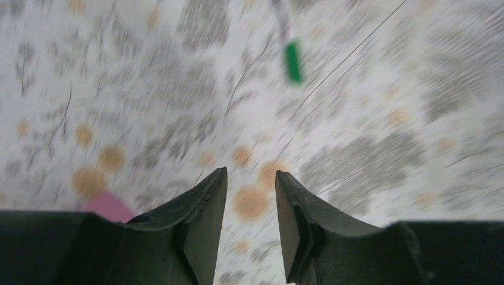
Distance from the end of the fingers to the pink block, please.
About 22.3 cm straight-line.
